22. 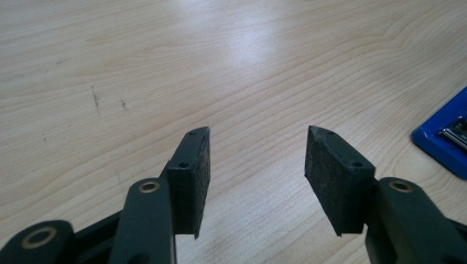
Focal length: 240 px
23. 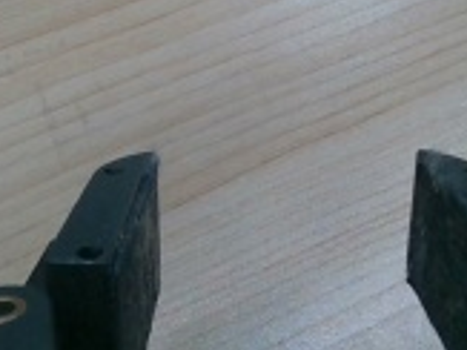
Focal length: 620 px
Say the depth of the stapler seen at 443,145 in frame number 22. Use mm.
about 170 mm

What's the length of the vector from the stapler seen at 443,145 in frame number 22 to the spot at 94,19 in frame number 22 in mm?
about 374 mm

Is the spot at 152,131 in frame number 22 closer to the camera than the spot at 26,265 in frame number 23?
no

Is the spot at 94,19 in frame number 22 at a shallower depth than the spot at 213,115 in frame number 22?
no

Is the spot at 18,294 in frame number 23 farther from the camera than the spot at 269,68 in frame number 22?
no

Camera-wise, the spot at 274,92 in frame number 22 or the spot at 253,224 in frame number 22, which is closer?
the spot at 253,224 in frame number 22

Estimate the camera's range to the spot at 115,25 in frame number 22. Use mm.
about 283 mm

